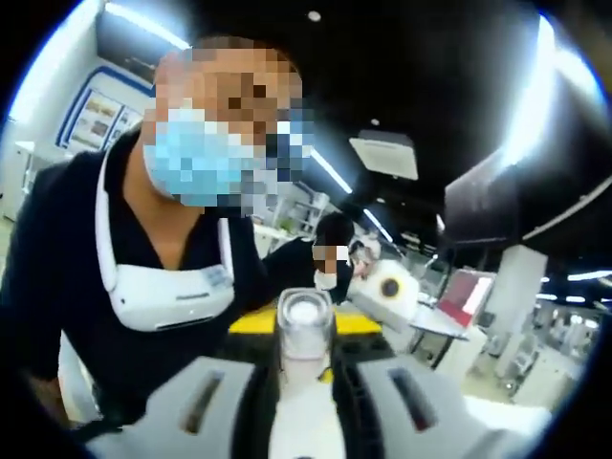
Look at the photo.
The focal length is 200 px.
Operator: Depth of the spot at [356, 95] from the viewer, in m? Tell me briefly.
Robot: The estimated depth of the spot at [356, 95] from the camera is 1.90 metres.
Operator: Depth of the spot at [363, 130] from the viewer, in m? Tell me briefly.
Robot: The estimated depth of the spot at [363, 130] from the camera is 2.56 metres.
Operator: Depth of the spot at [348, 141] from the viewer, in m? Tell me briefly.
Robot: The estimated depth of the spot at [348, 141] from the camera is 3.01 metres.
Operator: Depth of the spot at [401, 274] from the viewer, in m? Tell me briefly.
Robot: The estimated depth of the spot at [401, 274] from the camera is 0.20 metres.
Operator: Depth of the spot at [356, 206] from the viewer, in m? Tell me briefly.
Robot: The estimated depth of the spot at [356, 206] from the camera is 5.68 metres.
